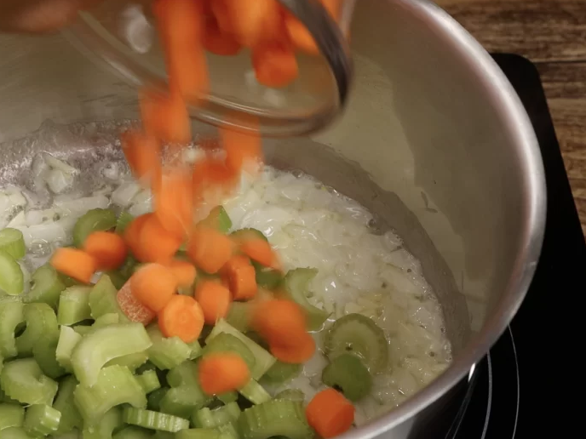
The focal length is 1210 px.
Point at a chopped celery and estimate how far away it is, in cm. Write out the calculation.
Location: (106, 349)
Edge pixels: (73, 368), (143, 327)
Size in the image = √((143 − 73)² + (368 − 327)²) = 81 px
Actual size ≈ 2.9 cm
Depth = focal length × actual size ÷ size in the image = 1210 × 2.9 ÷ 81 = 43.3 cm
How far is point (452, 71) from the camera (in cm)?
44.6
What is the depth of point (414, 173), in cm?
50.8
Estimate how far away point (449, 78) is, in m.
0.450
